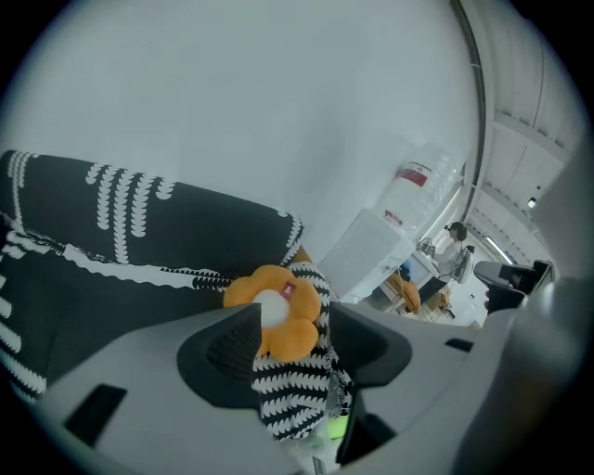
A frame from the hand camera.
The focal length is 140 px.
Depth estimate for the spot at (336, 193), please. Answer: 0.608 m
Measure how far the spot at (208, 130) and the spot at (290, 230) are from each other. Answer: 0.438 m
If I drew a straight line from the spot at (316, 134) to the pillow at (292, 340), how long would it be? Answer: 0.625 m
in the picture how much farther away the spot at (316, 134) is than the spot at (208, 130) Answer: 0.114 m
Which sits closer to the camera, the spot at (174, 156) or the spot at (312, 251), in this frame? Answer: The spot at (174, 156)
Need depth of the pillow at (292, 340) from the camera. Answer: 0.306 m
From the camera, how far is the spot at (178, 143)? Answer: 0.288 m
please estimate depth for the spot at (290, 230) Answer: 0.556 m
